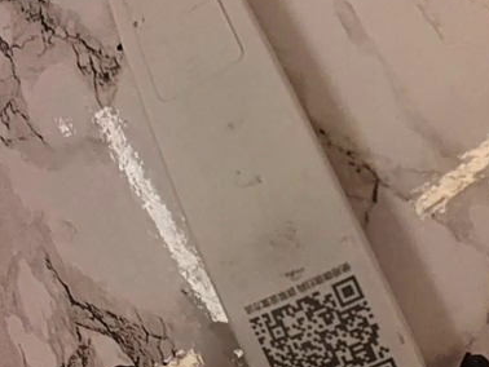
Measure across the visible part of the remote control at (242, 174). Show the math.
Physical size ≈ 3.5 cm
Opposite edges: (179, 203), (318, 141)
Size in the image = sqrt((318 - 179)^2 + (203 - 141)^2) = 152 px
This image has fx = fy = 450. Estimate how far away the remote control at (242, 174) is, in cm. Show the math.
Depth = focal length * physical size / size in the image = 450 * 3.5 / 152 = 10.4 cm
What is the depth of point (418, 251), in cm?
10.8
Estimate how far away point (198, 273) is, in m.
0.119
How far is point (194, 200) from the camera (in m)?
0.100
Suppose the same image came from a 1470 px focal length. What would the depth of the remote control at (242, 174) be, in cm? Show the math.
Depth = focal length * physical size / size in the image = 1470 * 3.5 / 152 = 33.8 cm
